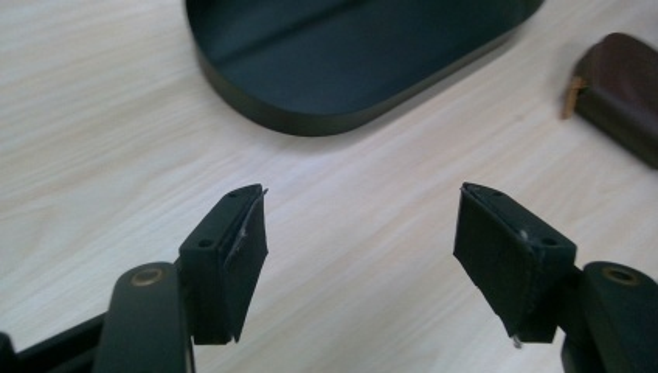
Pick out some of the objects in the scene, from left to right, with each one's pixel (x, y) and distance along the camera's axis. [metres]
black oval tray: [294, 67], 0.227 m
brown leather zipper case: [613, 86], 0.246 m

